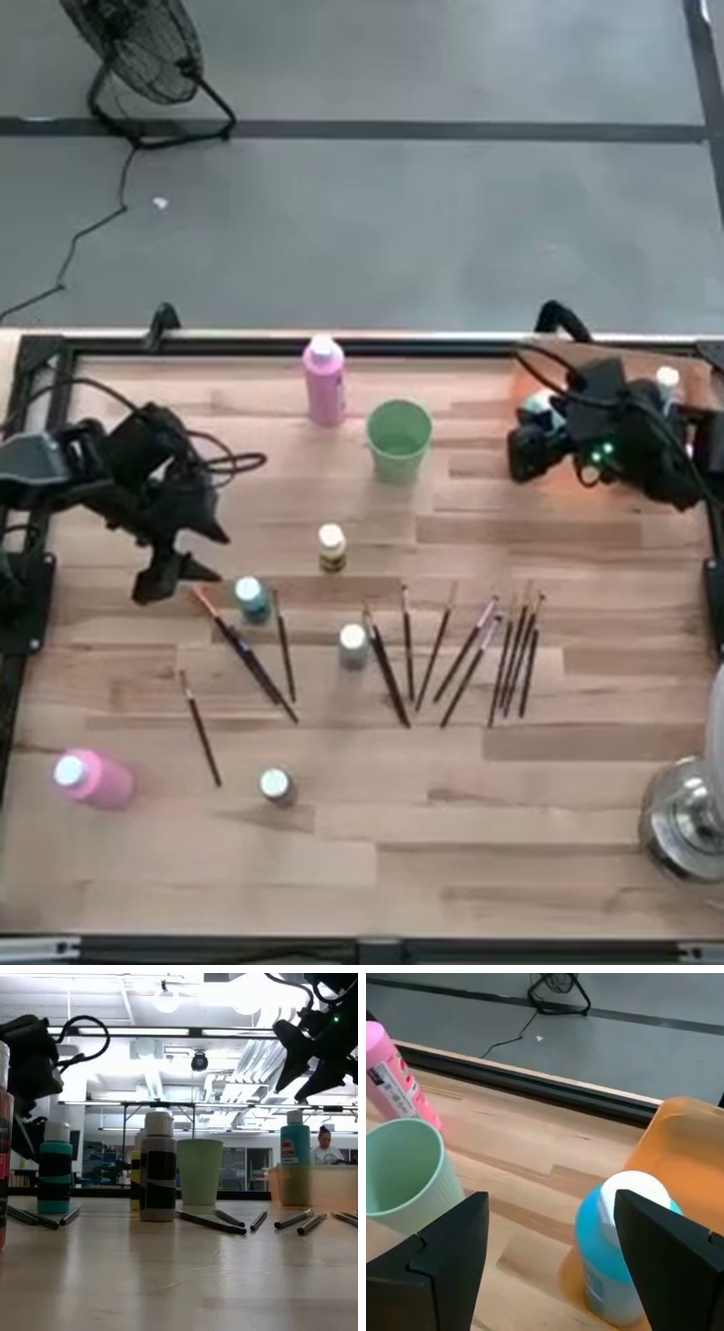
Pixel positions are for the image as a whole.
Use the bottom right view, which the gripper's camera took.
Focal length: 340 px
which way to nudge the arm for the cup @ <395, 1178>, left or right
=> left
Forward gap along the approach axis between gripper tips and the cup @ <395, 1178>, in centimetres? Digits only.
=> 16.6
